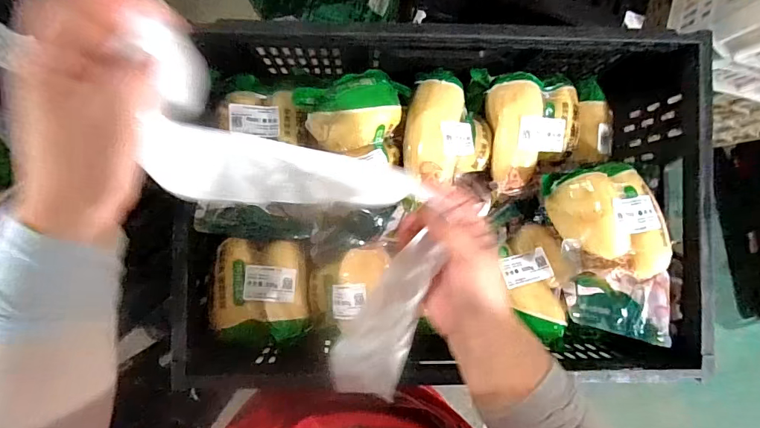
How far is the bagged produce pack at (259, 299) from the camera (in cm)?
51.3
